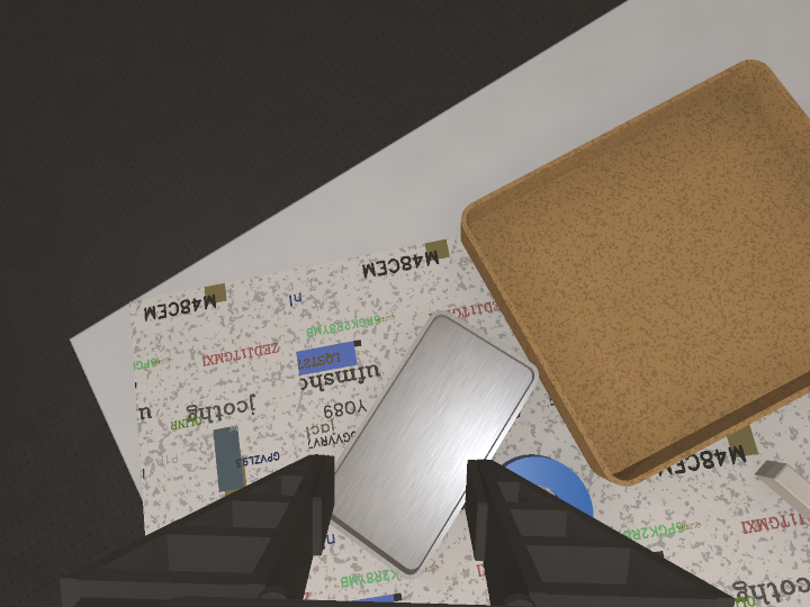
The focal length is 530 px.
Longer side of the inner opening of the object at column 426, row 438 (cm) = 15.7 centimeters
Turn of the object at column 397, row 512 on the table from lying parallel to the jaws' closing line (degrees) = 59°
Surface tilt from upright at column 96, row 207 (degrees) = 90°
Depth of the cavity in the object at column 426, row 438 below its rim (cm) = 1.2 centimeters
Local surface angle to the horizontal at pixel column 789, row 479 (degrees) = 1°
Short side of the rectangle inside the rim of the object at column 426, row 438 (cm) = 8.0 centimeters
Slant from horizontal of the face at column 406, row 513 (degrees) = 0°
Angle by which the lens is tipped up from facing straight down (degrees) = 12°
